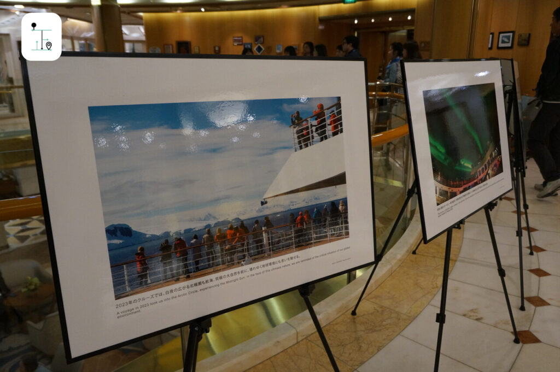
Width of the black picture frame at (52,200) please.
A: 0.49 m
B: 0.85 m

B

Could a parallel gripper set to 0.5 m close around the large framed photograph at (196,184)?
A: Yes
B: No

B

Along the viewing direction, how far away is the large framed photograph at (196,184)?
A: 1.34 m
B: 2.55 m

A

